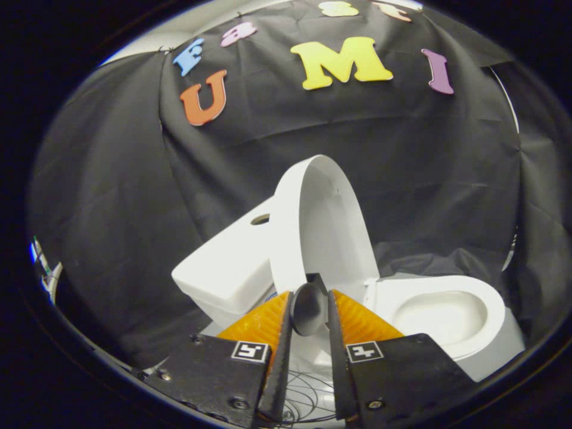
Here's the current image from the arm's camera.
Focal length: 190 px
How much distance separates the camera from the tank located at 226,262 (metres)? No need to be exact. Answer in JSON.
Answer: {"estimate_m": 0.23}
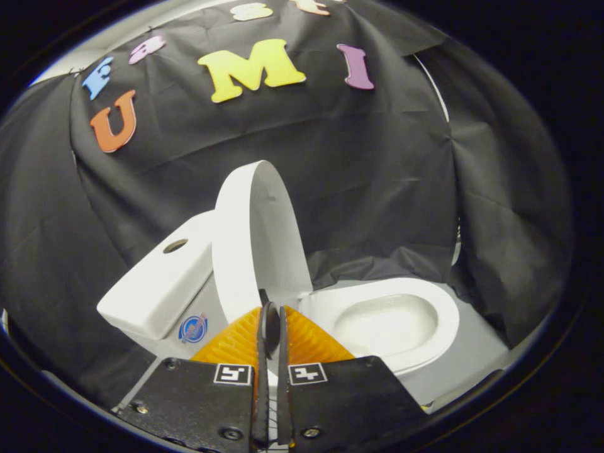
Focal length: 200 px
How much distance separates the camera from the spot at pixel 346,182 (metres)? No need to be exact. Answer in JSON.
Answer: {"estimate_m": 0.98}
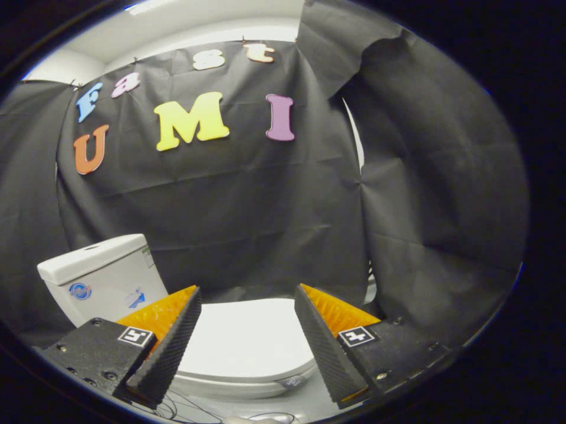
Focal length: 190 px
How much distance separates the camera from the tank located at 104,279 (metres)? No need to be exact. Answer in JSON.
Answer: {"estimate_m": 0.25}
